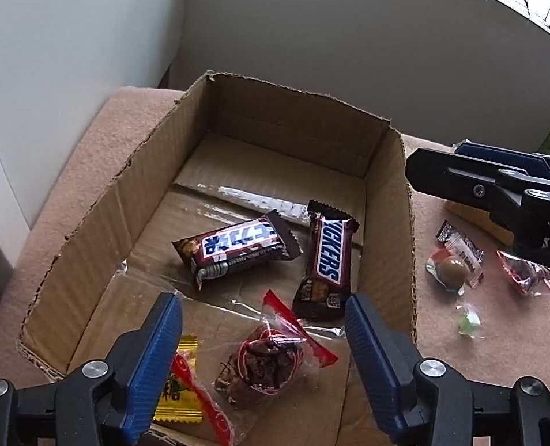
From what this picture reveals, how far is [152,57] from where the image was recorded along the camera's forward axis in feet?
1.642

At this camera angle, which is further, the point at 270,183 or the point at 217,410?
the point at 270,183

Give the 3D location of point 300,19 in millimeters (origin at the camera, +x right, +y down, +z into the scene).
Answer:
(57, -430, 663)

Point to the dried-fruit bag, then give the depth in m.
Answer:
(270,354), 0.157 m

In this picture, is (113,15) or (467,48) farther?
(467,48)

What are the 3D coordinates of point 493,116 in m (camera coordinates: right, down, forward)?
(0.624, -0.294, 0.835)

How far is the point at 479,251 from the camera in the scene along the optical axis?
29.0 cm

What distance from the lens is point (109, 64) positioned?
330mm

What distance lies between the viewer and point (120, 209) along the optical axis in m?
0.191

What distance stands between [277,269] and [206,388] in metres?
0.095

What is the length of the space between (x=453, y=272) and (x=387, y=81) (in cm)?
65.6

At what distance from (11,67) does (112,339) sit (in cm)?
17.7

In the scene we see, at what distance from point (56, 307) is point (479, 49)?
3.075ft

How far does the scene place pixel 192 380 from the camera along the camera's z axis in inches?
6.37

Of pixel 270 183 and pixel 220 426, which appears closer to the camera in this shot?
pixel 220 426

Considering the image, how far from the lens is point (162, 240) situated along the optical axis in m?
0.230

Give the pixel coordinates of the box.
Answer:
[132,194]

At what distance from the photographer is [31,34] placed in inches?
6.59

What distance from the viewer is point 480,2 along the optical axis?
23.39 inches
